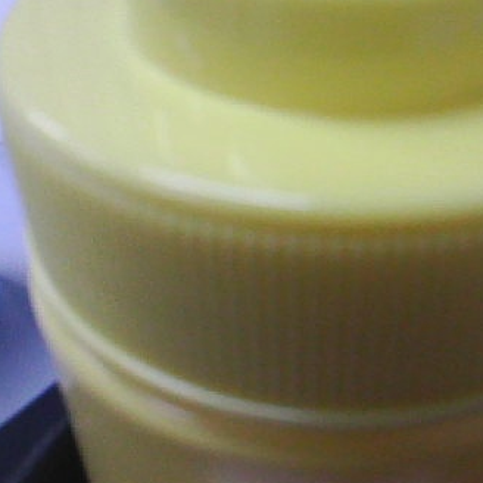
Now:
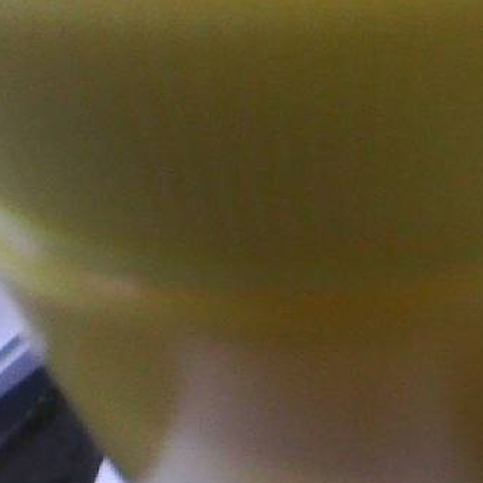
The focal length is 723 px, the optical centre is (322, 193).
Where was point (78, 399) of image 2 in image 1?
on the gripper
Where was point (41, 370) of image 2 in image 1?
on the gripper
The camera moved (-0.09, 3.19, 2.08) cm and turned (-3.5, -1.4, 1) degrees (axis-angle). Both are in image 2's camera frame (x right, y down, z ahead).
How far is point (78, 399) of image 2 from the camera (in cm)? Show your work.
Same point in image 1: it moves with the camera, so can't triangulate
Estimated depth ≈ 10.4 cm
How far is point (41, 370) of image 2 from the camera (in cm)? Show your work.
Same point in image 1: it moves with the camera, so can't triangulate
Estimated depth ≈ 10.1 cm
